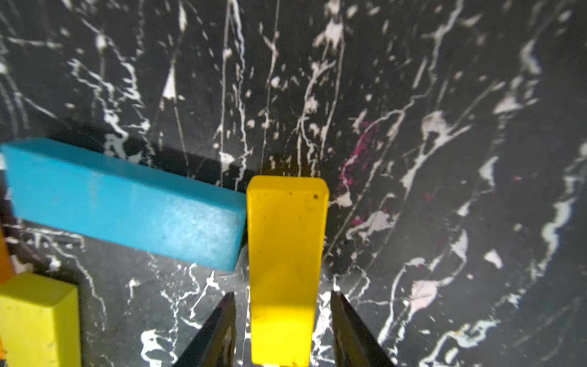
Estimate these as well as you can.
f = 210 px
wrist cam: the teal-blue wooden block located at [90, 194] above or below the jaws' center line, how far
up: 51 millimetres
how far from the yellow block located at [286, 202] are the gripper tips right now
about 50 millimetres
Gripper needs to go left or right to reach the teal-blue wooden block located at [90, 194]?
left
